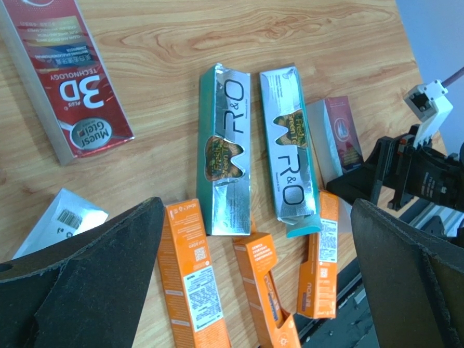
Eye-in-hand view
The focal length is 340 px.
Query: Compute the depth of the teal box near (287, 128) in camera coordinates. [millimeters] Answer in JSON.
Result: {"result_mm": 421}
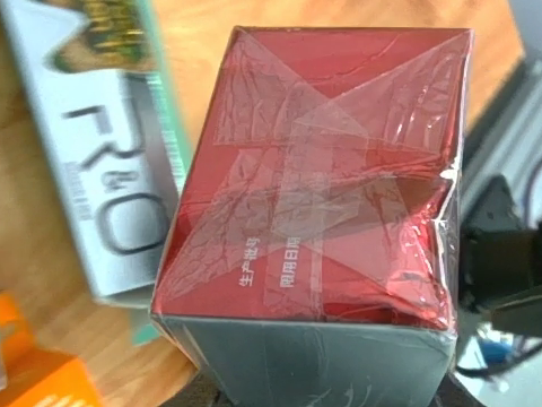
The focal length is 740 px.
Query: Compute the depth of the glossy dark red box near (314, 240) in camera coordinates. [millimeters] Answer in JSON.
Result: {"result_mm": 89}
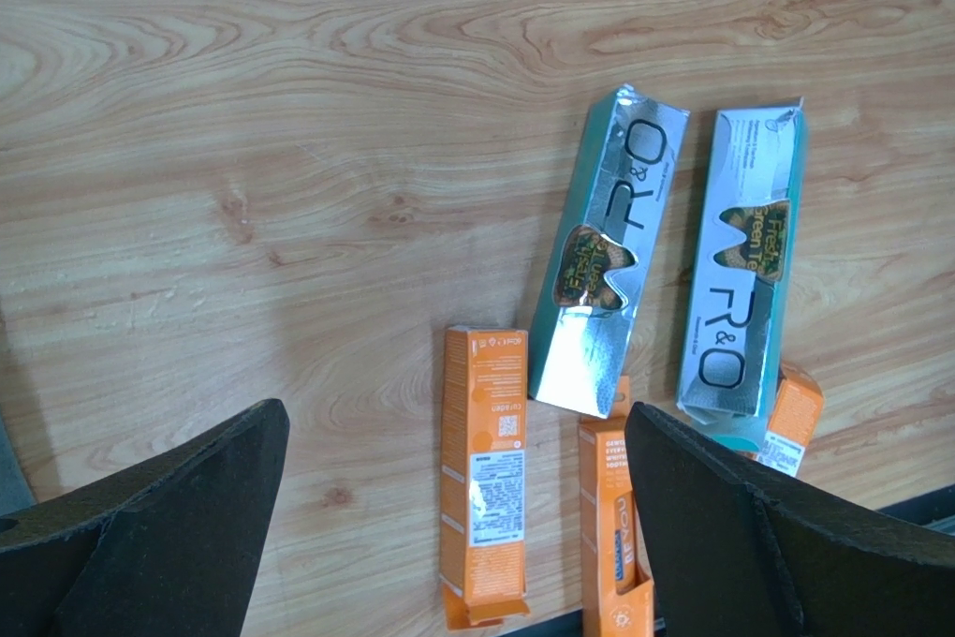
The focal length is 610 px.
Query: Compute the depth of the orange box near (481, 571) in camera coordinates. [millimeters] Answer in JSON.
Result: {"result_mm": 347}
